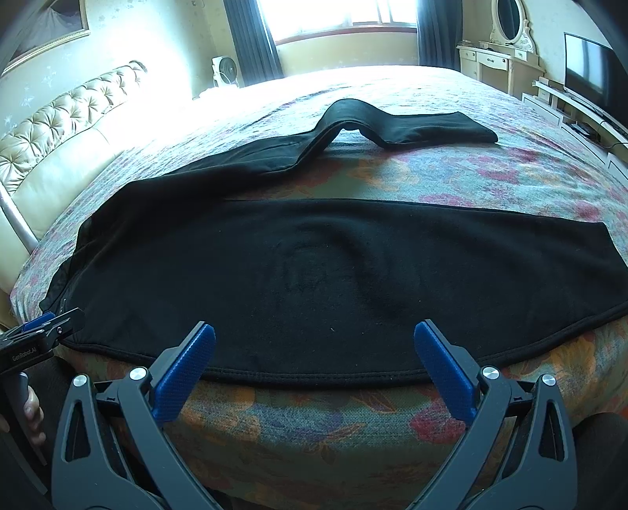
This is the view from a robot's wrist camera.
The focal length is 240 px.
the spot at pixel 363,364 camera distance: 13.3 centimeters.
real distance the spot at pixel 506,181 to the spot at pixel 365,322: 26.2 centimeters.
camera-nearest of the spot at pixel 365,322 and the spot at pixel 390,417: The spot at pixel 390,417.
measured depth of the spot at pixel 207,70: 190.5 centimeters.
